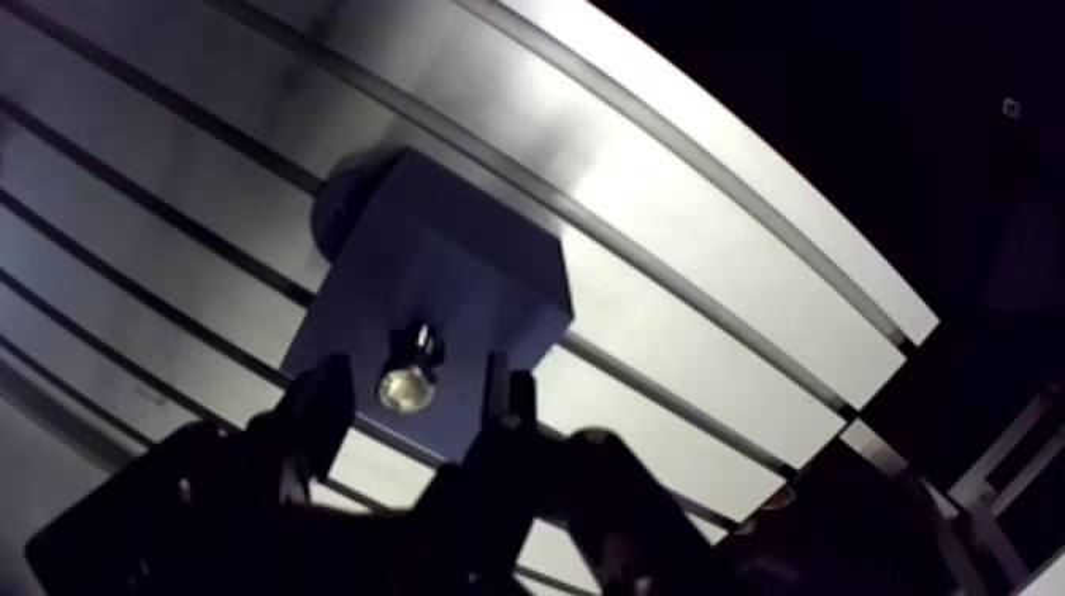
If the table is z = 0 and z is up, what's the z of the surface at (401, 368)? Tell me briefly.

It's 3.6in up.

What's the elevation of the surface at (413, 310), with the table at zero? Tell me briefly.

It's 2.8in up.

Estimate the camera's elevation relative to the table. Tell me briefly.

It's 9.5in up.

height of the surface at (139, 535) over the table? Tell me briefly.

Its height is 6.9in.

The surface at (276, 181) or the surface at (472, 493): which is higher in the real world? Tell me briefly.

It's the surface at (472, 493).

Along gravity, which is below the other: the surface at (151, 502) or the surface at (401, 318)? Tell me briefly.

It's the surface at (401, 318).

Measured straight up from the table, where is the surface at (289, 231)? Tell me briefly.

Its height is 0.0in.

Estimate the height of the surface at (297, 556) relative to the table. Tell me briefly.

Its height is 7.1in.

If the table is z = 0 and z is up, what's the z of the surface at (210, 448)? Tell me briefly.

It's 5.8in up.

